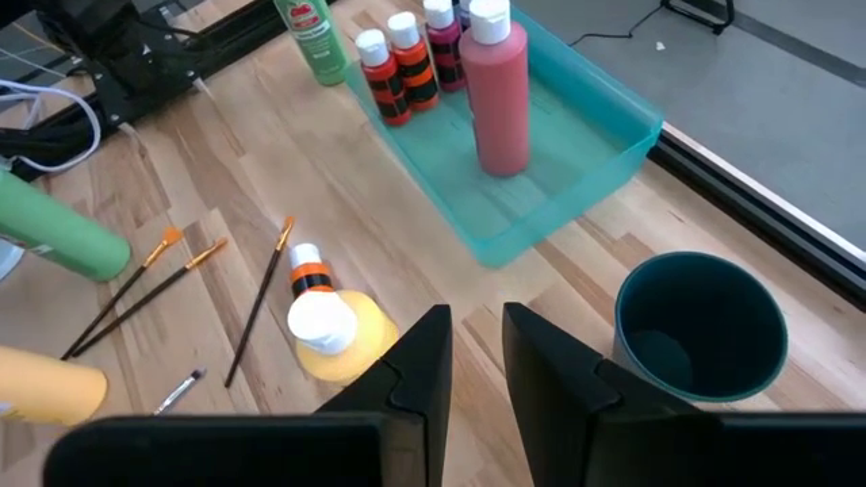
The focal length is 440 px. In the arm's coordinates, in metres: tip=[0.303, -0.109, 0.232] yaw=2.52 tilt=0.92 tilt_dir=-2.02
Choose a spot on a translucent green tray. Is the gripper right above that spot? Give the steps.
Translucent green tray: pixel (593, 122)
Spot straight below the gripper: (535, 441)
Offset right in the image ≈ 0.086 m
Offset up in the image ≈ 0.277 m
Image right, in the arm's axes = (cos(yaw), sin(yaw)) = (cos(2.52), sin(2.52)) = (-0.813, 0.582)
Image up, in the arm's axes = (-sin(yaw), cos(yaw)) = (-0.582, -0.813)
Move = offset right × image right + offset up × image up = 0.086 × (-0.813, 0.582) + 0.277 × (-0.582, -0.813) = (-0.231, -0.175) m
Goal = tip + move = (0.303, -0.109) + (-0.231, -0.175) = (0.072, -0.284) m
Distance to move = √((-0.231)² + (-0.175)²) = 0.290 m
Lined up (within 0.02 m)? 0.290 ≥ 0.02, so no
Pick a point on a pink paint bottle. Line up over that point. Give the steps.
Pink paint bottle: pixel (443, 27)
Spot straight below the gripper: (535, 441)
Offset right in the image ≈ -0.044 m
Offset up in the image ≈ 0.357 m
Image right, in the arm's axes = (cos(yaw), sin(yaw)) = (cos(2.52), sin(2.52)) = (-0.813, 0.582)
Image up, in the arm's axes = (-sin(yaw), cos(yaw)) = (-0.582, -0.813)
Move = offset right × image right + offset up × image up = -0.044 × (-0.813, 0.582) + 0.357 × (-0.582, -0.813) = (-0.172, -0.316) m
Goal = tip + move = (0.303, -0.109) + (-0.172, -0.316) = (0.131, -0.425) m
Distance to move = √((-0.172)² + (-0.316)²) = 0.360 m
Lined up to begin with (within 0.02 m)? 0.360 ≥ 0.02, so no
